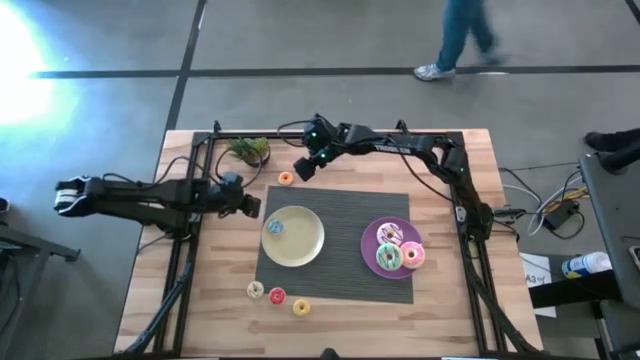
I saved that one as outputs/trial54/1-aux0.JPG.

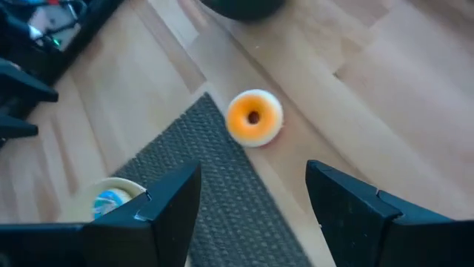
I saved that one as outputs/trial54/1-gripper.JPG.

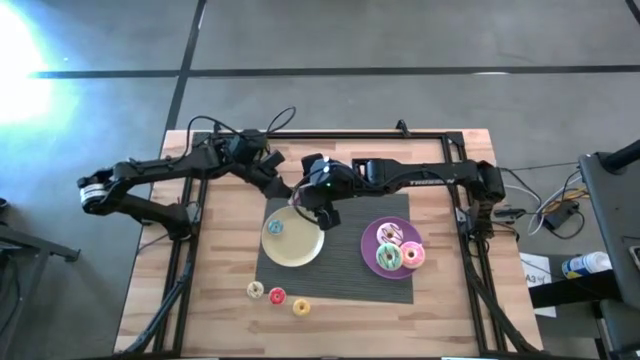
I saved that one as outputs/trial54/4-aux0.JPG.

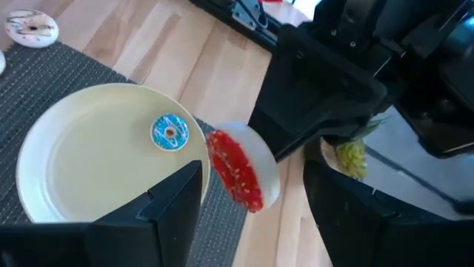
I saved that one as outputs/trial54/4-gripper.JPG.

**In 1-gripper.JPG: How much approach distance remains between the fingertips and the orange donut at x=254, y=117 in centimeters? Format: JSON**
{"result_cm": 10.1}

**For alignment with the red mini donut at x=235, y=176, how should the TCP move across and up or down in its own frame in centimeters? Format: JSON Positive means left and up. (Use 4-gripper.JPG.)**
{"left_cm": 1.1, "up_cm": -0.8}

